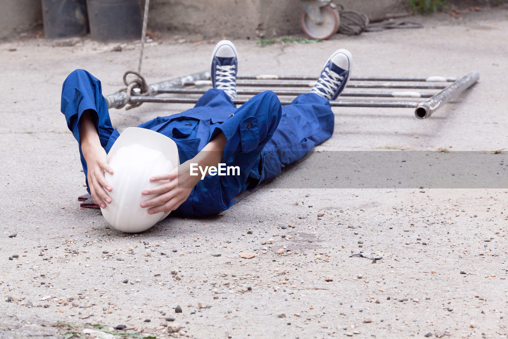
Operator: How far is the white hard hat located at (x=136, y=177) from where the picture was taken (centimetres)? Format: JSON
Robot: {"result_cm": 222.7}
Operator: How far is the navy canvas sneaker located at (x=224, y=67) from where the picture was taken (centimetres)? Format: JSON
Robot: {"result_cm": 329.6}
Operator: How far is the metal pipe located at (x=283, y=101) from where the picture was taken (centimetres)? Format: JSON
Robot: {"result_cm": 310.4}
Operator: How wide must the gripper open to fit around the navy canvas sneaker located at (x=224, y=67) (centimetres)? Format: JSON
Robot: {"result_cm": 10.6}
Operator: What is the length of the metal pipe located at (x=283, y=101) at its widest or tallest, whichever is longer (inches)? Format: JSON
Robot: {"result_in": 43.3}
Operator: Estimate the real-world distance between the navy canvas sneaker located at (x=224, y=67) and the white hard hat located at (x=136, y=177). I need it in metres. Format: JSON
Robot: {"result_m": 1.173}
